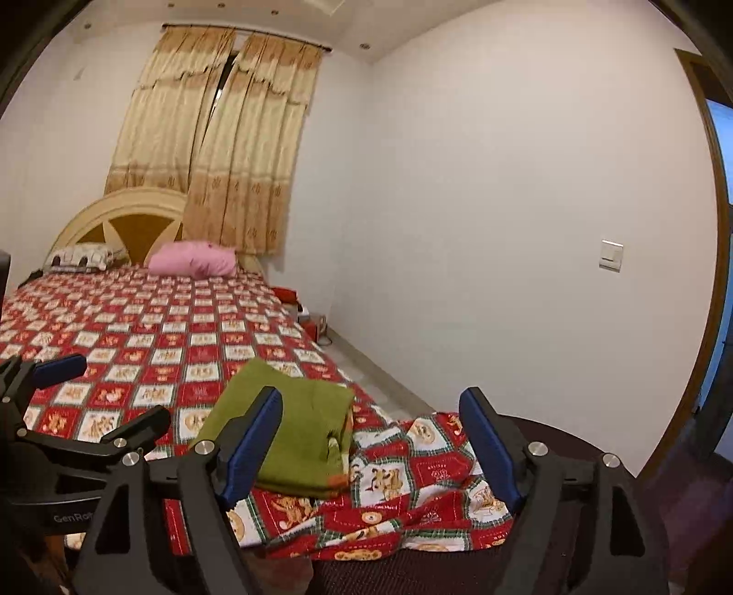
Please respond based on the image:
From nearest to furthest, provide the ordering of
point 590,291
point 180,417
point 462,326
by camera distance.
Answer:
point 180,417 → point 590,291 → point 462,326

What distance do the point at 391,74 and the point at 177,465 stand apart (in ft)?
8.493

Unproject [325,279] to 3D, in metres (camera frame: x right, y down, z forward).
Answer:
(-0.383, -0.300, 2.383)

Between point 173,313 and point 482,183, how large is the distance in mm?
1400

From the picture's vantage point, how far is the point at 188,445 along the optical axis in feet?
1.051

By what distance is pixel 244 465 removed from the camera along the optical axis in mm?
79

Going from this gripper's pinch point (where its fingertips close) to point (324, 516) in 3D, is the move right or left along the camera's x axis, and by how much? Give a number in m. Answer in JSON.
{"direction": "left", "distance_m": 0.054}

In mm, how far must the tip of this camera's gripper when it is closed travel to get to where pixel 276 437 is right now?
279

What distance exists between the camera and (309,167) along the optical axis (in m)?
2.031

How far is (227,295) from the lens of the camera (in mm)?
1123

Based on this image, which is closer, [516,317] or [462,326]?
[516,317]

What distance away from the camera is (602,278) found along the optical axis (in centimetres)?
74.5

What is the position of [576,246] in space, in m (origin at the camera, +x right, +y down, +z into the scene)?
(0.769, -0.252, 0.823)

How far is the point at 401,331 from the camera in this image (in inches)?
66.51

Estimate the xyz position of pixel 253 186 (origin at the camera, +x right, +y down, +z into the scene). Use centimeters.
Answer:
(-84.8, -93.8, 178.0)

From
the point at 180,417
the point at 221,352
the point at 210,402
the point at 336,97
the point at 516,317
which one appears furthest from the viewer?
the point at 336,97

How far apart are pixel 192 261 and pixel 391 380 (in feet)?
4.595

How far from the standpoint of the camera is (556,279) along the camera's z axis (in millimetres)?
906

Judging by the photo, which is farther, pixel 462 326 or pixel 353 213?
pixel 353 213

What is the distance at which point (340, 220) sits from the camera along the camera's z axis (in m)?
2.303

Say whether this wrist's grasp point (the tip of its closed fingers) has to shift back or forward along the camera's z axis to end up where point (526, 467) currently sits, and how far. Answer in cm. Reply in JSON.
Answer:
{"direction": "back", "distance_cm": 5.7}

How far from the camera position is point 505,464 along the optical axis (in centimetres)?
7.6

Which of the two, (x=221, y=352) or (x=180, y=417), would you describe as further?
(x=221, y=352)

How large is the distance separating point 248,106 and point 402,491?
237.2 cm

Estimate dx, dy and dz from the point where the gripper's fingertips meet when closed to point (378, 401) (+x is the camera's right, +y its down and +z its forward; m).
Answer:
(0.054, 0.505, 1.566)

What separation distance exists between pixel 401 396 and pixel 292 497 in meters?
1.440

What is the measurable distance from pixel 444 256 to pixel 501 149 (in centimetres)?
62.7
